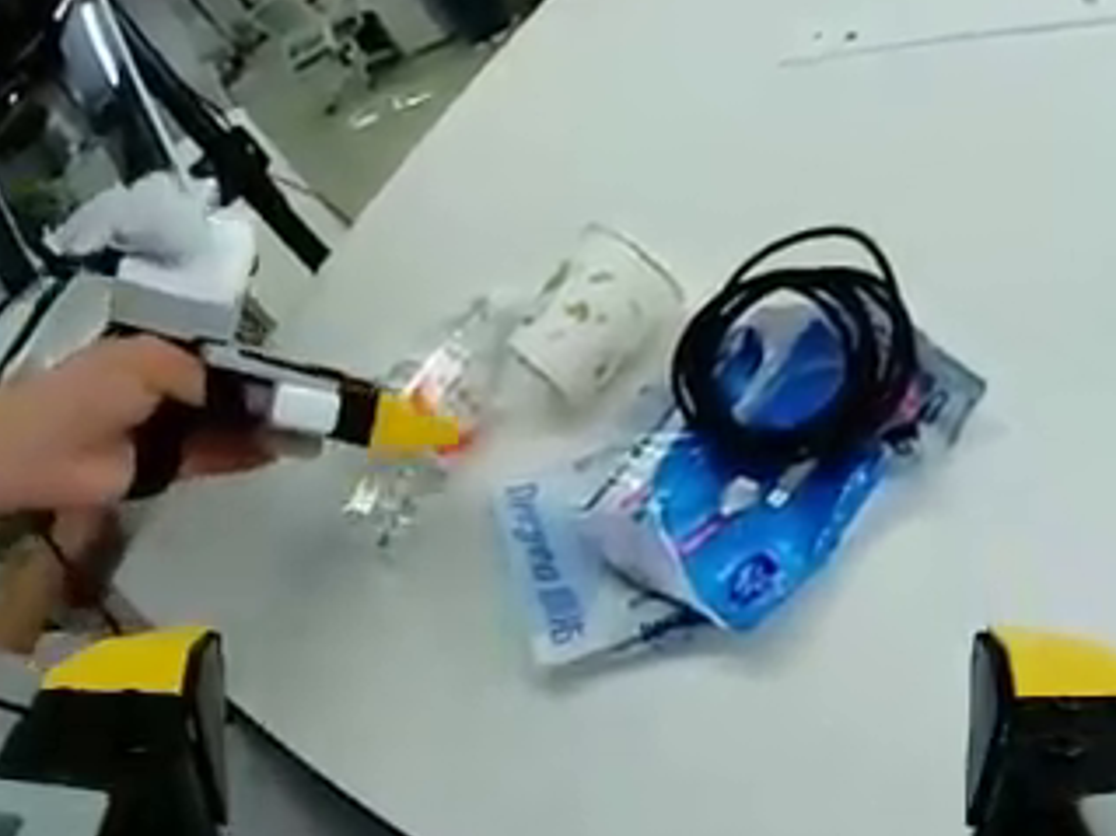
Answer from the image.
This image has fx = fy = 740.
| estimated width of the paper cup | 8 cm. |
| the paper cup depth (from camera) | 37 cm. |
